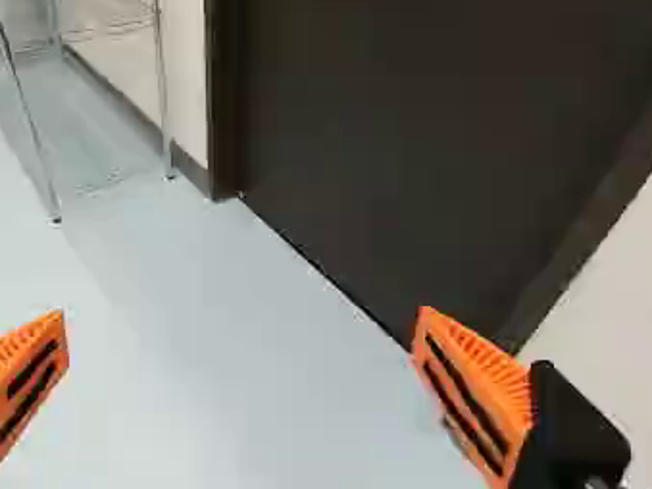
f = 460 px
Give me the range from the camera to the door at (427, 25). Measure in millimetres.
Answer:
Close to 755 millimetres.
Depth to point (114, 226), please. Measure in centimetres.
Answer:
Close to 128 centimetres.
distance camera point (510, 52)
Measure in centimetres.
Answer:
69 centimetres or so.
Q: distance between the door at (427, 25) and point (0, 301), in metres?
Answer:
~1.13 metres
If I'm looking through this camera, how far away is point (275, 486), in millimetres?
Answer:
That's 880 millimetres.
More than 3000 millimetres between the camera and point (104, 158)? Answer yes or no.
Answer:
no
